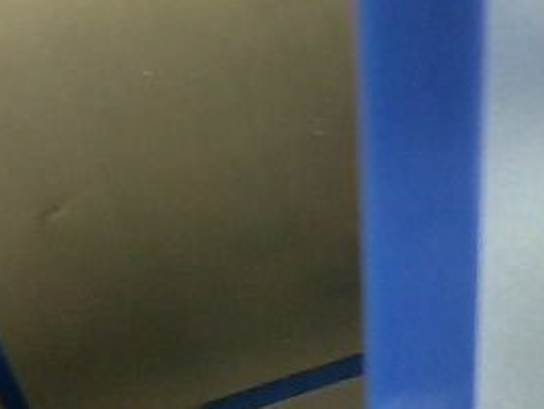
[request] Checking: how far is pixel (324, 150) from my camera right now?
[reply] Depth: 14.1 in.
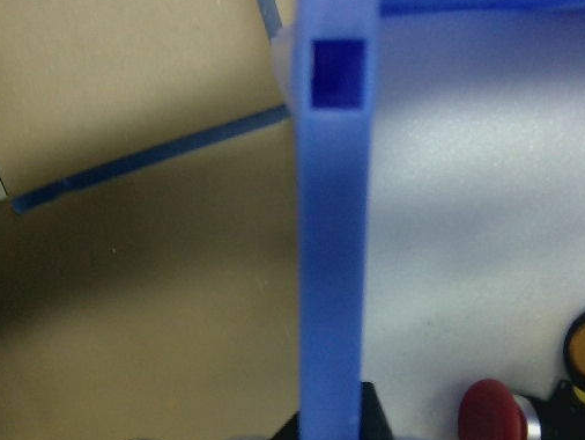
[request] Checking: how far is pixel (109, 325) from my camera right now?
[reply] Depth: 13.9 in.
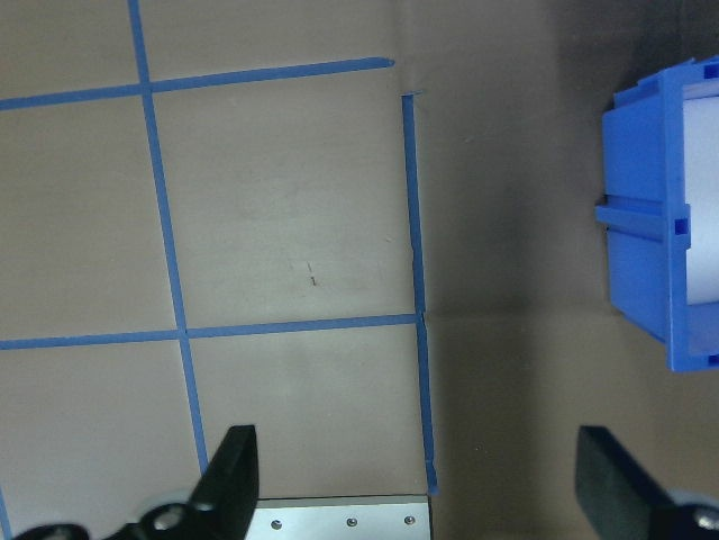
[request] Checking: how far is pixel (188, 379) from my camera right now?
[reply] Depth: 21.1 in.
